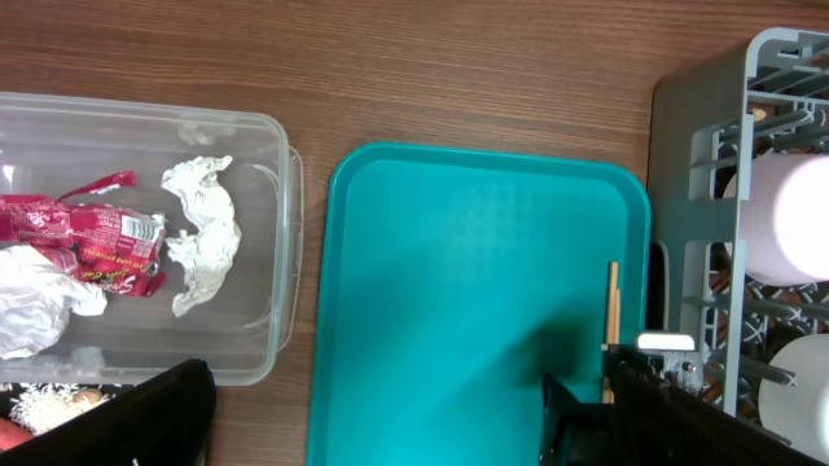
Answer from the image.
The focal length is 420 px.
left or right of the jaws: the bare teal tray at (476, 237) Right, judging by the image.
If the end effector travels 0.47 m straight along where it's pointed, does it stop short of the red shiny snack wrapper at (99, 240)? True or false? false
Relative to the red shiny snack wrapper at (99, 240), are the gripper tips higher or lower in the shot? The gripper tips are lower in the shot.
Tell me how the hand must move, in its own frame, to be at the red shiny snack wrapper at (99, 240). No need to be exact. Using the gripper's own axes, the move from the fingertips to the red shiny snack wrapper at (99, 240) is 26 cm left, 8 cm down and 24 cm forward.
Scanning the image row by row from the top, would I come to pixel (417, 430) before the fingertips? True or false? False.
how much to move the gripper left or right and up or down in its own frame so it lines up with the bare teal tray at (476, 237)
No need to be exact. Aligning the claw with the bare teal tray at (476, 237) in the end effector's frame takes 6 cm right and 11 cm down.
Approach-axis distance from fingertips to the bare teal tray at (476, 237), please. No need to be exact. Approx. 29 cm.
